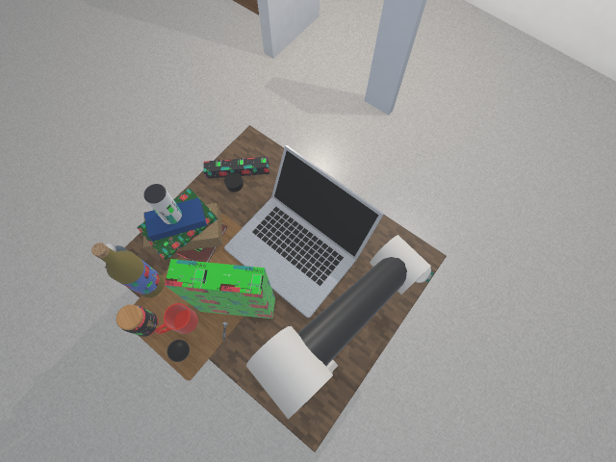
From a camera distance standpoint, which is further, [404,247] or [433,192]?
[433,192]

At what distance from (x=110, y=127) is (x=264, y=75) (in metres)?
0.896

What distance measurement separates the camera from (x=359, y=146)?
6.667ft

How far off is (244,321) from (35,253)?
1.333 m

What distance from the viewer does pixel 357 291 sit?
0.576 m

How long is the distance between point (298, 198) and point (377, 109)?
1.225 m

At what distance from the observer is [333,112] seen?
2.119 meters

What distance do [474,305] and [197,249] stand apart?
1247mm

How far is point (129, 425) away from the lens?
1524 millimetres

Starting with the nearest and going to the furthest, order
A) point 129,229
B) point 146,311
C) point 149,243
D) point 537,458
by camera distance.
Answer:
point 146,311
point 149,243
point 537,458
point 129,229

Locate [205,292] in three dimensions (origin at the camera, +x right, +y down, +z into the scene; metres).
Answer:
(-0.221, 0.132, 0.828)

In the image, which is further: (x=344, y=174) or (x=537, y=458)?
(x=344, y=174)

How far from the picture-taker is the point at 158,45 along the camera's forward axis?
2.307 m

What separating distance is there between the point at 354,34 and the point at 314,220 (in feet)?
5.589

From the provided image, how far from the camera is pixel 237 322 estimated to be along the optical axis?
1.065m

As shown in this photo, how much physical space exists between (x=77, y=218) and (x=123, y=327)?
1.184 m

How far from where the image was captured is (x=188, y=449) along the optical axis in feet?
4.897

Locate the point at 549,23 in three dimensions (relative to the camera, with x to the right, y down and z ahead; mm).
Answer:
(1399, -1203, 2227)

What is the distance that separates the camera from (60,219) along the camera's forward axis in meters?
1.867

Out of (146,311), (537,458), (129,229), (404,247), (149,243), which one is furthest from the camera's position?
(129,229)

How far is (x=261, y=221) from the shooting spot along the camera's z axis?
116.9 centimetres

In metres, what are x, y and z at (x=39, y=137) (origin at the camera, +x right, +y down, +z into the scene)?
(-1.433, -0.502, 2.052)
